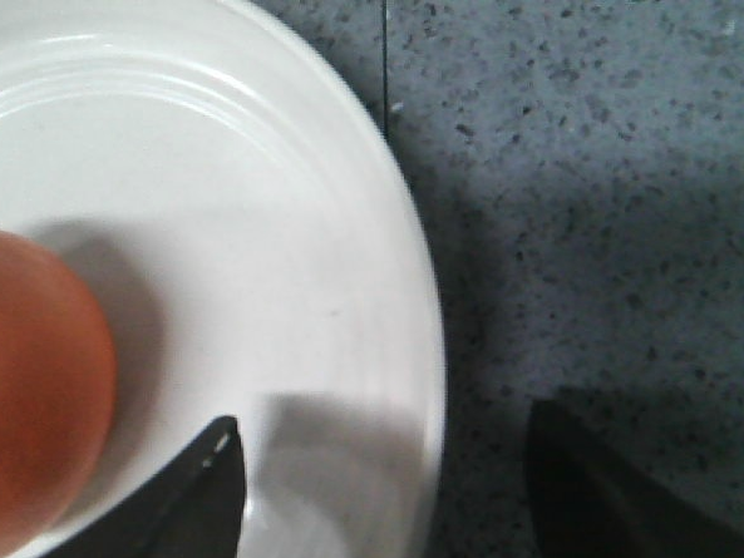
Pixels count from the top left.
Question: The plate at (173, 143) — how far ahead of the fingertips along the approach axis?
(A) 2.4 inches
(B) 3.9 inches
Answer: A

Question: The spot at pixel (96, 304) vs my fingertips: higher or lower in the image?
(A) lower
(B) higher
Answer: B

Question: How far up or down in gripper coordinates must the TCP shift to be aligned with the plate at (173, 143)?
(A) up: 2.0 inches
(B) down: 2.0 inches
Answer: A

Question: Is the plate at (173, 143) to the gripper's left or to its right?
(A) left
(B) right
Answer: A

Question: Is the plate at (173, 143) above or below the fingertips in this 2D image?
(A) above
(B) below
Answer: A

